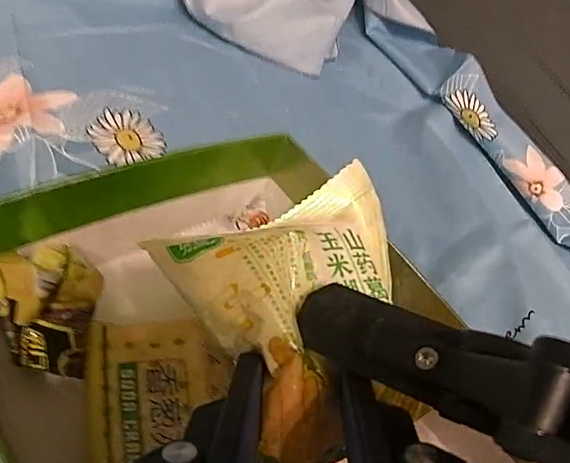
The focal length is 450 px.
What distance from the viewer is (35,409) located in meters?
0.167

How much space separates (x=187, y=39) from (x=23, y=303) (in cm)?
38.4

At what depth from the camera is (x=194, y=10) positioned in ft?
1.544

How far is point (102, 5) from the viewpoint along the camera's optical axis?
0.429 metres

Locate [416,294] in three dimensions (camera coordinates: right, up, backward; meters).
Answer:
(0.068, -0.032, -0.221)

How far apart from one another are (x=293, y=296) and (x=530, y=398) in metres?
0.073

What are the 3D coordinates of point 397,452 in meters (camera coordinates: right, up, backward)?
(0.021, -0.042, -0.076)

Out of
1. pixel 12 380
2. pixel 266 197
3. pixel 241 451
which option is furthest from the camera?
pixel 266 197

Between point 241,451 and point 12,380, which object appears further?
point 12,380

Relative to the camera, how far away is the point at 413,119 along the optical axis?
49.6 cm

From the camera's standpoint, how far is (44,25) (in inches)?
14.74

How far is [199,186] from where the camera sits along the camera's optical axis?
0.834 feet

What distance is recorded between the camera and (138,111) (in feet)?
1.123

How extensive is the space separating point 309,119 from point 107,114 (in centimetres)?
20.3

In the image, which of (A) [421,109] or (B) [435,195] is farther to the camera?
(A) [421,109]

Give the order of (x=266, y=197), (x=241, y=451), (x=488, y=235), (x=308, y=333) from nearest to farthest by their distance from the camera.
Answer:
(x=241, y=451), (x=308, y=333), (x=266, y=197), (x=488, y=235)

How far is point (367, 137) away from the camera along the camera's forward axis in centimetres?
46.6

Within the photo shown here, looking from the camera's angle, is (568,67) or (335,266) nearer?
(335,266)

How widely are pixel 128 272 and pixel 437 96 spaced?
16.58 inches

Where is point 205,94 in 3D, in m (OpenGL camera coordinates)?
(-0.074, 0.127, -0.396)

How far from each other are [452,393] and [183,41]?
46.1 cm

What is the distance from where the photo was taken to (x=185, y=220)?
268 mm

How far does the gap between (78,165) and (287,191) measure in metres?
0.144
